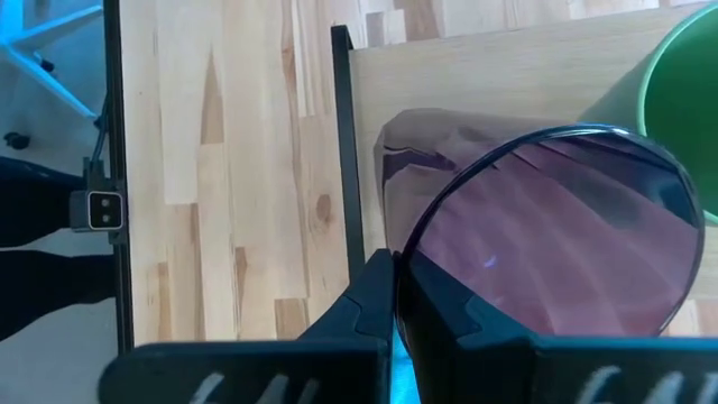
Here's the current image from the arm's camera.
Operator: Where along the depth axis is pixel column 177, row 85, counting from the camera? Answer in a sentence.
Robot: Pixel column 177, row 85 lies at roughly 45 cm from the camera.
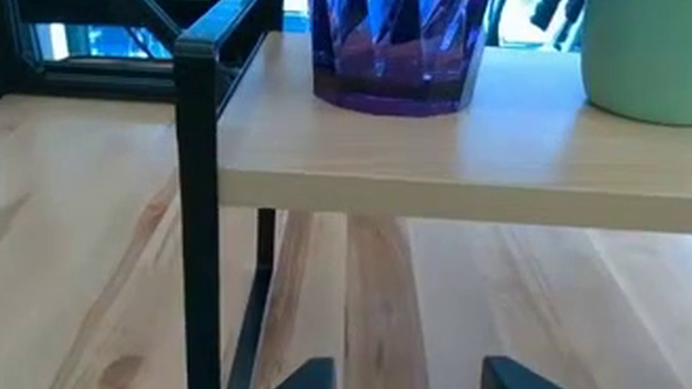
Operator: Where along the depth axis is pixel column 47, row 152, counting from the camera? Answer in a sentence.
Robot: Pixel column 47, row 152 lies at roughly 60 cm from the camera.
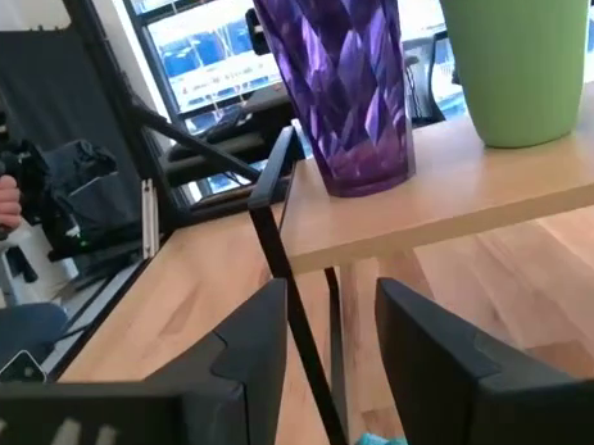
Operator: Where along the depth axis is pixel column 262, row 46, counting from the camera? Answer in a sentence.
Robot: Pixel column 262, row 46 lies at roughly 56 cm from the camera.
